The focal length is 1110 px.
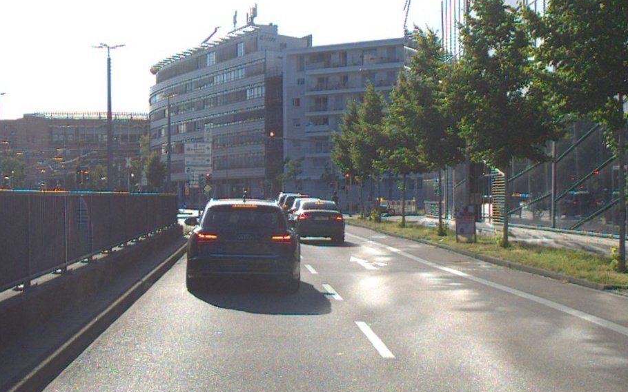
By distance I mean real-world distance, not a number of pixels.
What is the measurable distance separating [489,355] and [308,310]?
3792mm

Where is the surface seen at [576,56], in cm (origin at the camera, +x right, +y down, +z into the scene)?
(512, -261, 2204)

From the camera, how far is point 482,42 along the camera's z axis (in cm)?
3170

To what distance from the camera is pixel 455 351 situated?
1051 centimetres

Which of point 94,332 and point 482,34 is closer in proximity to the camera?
point 94,332

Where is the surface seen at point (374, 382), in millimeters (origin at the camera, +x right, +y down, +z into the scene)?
(471, 1394, 8756)

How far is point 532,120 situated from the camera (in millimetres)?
30632

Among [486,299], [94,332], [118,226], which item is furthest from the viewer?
[118,226]

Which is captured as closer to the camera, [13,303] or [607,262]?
[13,303]

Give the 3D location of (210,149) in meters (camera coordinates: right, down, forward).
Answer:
(-7.35, -3.16, 78.85)

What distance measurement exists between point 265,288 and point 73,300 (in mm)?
4406

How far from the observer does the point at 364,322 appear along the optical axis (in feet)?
41.2

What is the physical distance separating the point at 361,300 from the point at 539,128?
1697 centimetres

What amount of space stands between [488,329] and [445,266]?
10451mm

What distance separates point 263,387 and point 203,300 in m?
6.22

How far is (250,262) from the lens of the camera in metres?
16.7

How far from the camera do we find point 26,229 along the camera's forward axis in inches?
457

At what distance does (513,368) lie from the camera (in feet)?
31.2

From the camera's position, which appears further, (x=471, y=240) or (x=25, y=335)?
(x=471, y=240)

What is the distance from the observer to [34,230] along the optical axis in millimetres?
11978

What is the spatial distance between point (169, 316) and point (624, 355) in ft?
16.7

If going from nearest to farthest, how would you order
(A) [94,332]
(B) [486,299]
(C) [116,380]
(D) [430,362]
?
1. (C) [116,380]
2. (D) [430,362]
3. (A) [94,332]
4. (B) [486,299]

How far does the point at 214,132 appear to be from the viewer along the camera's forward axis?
257 feet
